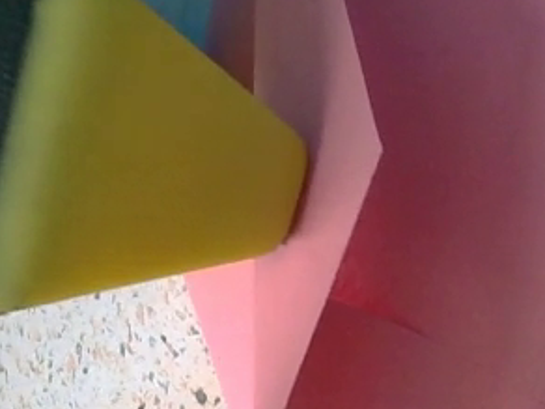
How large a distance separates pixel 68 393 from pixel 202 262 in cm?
12.7

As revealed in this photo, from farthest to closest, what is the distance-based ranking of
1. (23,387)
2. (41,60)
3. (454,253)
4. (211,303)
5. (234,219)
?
(23,387), (211,303), (454,253), (234,219), (41,60)

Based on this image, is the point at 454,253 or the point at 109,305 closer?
the point at 454,253

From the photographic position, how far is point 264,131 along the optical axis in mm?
88

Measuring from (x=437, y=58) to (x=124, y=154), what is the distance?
0.199 feet

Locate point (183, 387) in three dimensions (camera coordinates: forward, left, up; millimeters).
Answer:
(158, 20, -40)

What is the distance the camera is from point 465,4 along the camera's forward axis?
0.11 meters

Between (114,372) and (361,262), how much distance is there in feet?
0.27

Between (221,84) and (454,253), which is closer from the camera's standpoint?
(221,84)

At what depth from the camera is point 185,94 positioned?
78mm

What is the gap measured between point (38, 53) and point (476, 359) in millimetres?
75

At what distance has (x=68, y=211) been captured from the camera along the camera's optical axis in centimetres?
7.0

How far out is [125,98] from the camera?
72mm

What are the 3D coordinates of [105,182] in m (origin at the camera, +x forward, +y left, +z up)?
(0.072, 0.016, 0.002)

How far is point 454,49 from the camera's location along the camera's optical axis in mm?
113

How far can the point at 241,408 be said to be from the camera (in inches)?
5.66

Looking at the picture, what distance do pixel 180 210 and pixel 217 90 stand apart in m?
0.01

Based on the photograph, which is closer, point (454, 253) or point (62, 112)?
point (62, 112)

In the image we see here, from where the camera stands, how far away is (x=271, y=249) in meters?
0.10

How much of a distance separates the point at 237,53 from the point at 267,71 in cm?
2.4

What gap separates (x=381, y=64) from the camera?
0.403ft

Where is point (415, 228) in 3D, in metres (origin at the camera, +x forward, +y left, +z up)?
(0.116, -0.023, -0.004)

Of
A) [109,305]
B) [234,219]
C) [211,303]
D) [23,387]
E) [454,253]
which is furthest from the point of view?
[23,387]
